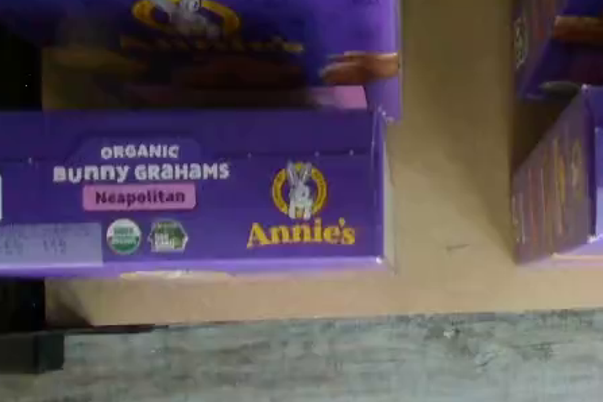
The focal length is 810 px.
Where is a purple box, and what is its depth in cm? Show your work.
Pixel: (68, 193)
Edges: (172, 112), (173, 271)
Size in the image = √((173 - 172)² + (271 - 112)²) = 159 px
Actual size ≈ 4.5 cm
Distance from the camera = focal length × actual size / size in the image = 810 × 4.5 / 159 = 22.9 cm
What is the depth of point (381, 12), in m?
0.261
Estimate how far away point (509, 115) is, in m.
0.435
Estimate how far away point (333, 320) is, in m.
0.500
